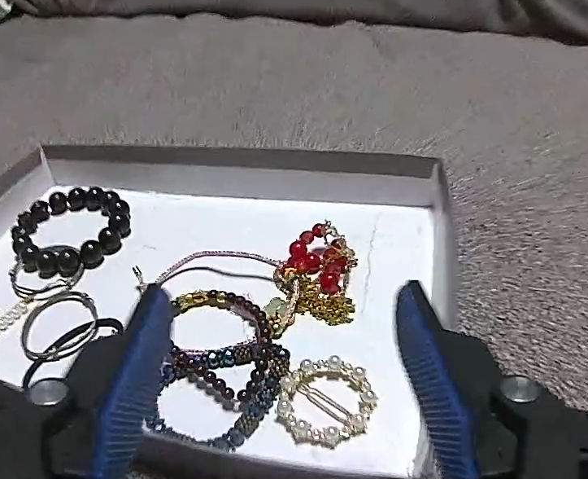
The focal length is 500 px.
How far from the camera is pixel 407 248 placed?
0.271m

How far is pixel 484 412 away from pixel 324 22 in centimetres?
63.2

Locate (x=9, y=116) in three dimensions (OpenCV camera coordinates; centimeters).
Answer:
(-31.4, -12.7, 47.7)

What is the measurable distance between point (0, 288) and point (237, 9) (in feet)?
1.777

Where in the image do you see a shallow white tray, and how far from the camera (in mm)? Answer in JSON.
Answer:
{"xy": [245, 160], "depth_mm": 309}

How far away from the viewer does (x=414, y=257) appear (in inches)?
10.45

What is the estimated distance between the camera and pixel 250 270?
0.890ft

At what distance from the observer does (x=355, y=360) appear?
21.7cm

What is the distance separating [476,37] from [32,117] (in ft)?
1.689

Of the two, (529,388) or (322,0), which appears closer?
(529,388)

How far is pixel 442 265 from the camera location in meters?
0.236

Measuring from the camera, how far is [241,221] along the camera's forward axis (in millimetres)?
305

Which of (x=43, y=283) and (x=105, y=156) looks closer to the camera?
(x=43, y=283)

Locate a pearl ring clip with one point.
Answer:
(326, 401)

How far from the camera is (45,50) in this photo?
66.0cm

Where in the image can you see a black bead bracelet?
[74,234]

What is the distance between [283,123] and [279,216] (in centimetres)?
13.0

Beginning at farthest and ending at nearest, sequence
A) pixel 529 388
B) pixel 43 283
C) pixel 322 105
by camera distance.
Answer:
pixel 322 105 → pixel 43 283 → pixel 529 388

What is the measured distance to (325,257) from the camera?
10.33 inches

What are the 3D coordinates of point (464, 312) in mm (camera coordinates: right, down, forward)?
(83, 37, 234)
